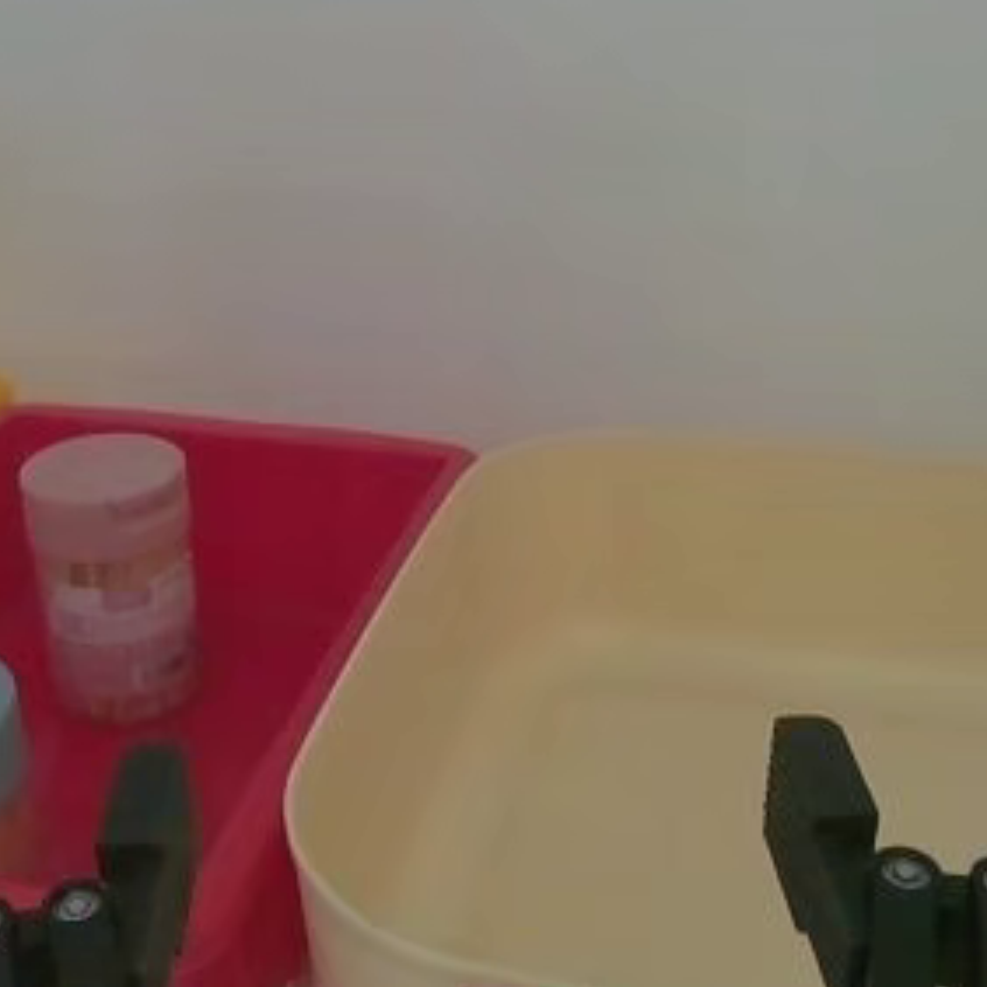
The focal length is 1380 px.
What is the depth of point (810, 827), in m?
0.16
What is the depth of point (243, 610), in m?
0.49
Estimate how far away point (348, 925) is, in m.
0.24
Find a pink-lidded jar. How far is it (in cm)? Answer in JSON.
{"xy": [103, 495], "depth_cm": 39.9}
